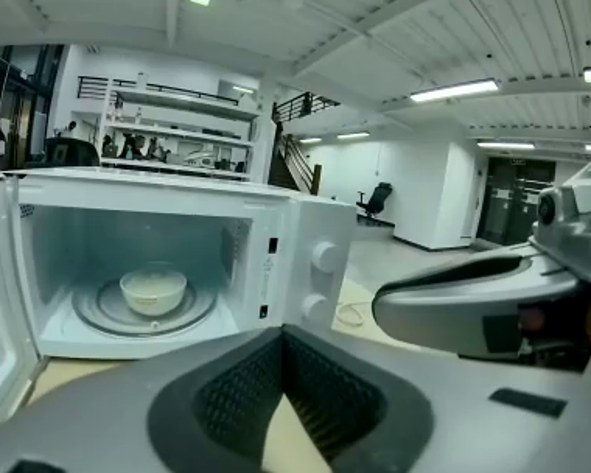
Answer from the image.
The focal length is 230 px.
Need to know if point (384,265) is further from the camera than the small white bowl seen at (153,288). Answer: yes
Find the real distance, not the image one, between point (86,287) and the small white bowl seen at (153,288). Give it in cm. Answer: Just about 16.6 cm.
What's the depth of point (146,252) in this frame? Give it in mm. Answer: 470 mm or so.
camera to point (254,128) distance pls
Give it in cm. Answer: Somewhere near 318.4 cm.
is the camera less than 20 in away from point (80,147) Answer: no
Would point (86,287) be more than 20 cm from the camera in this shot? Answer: yes
